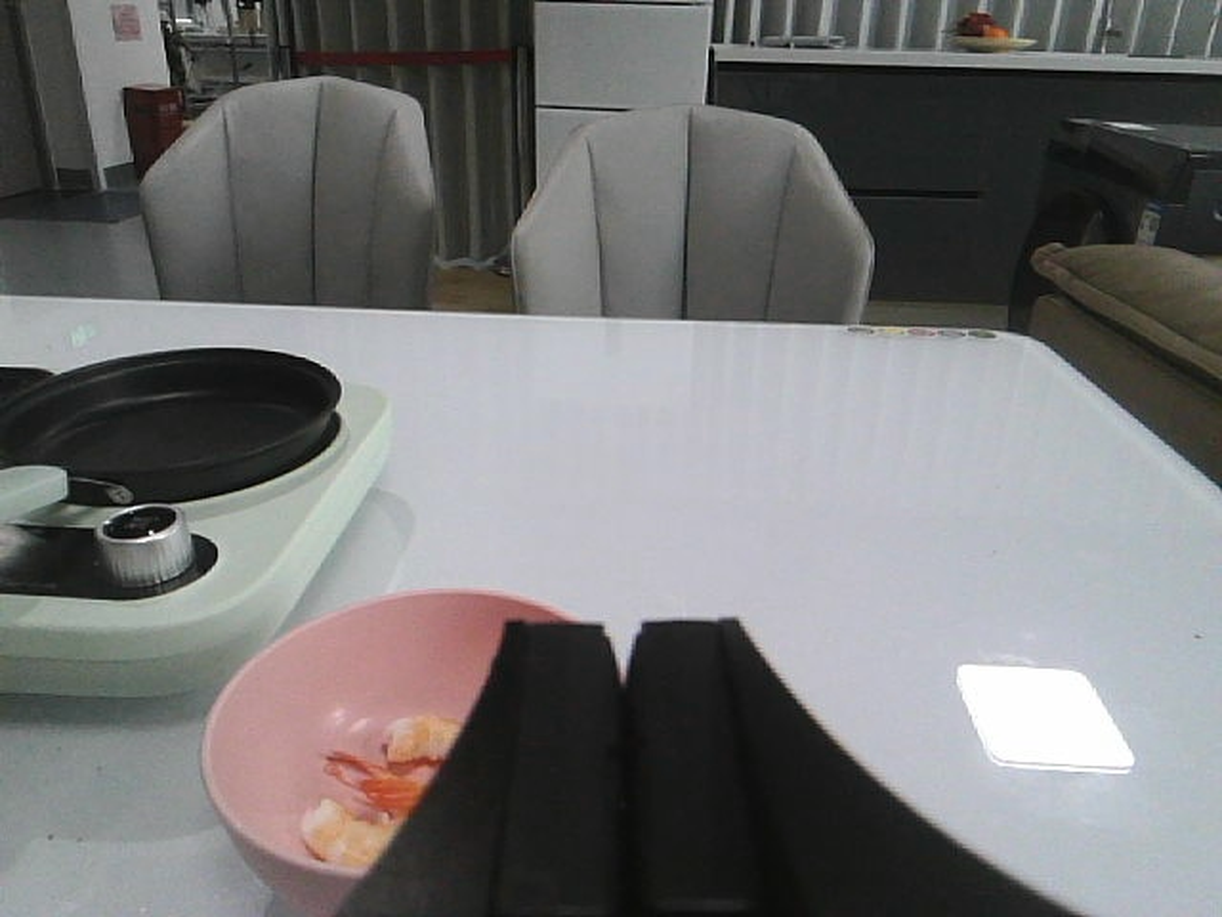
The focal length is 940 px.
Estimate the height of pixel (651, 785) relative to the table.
It's 0.197 meters up.
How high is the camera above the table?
The camera is at 0.260 meters.
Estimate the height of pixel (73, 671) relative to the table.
It's 0.038 meters up.
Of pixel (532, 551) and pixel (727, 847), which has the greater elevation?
Pixel (727, 847) is higher.
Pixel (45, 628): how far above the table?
It's 0.057 meters up.
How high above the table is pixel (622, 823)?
Its height is 0.197 meters.
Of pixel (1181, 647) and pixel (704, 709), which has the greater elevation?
Pixel (704, 709) is higher.
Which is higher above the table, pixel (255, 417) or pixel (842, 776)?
It's pixel (842, 776).
